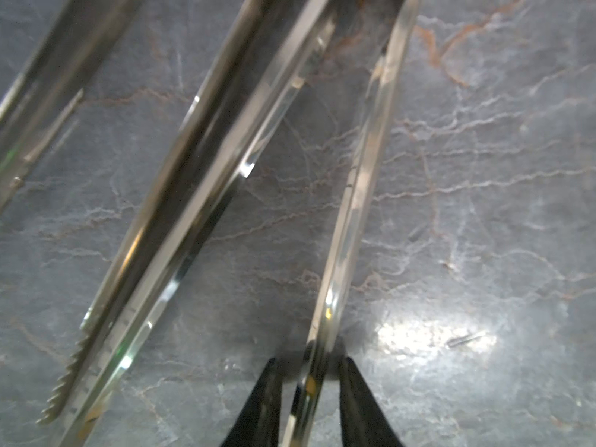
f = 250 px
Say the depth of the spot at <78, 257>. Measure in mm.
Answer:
Approx. 91 mm
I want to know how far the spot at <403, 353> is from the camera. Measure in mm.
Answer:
Approx. 93 mm
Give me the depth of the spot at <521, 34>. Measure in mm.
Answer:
Approx. 70 mm
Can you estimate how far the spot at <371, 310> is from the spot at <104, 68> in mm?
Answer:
Approx. 113 mm
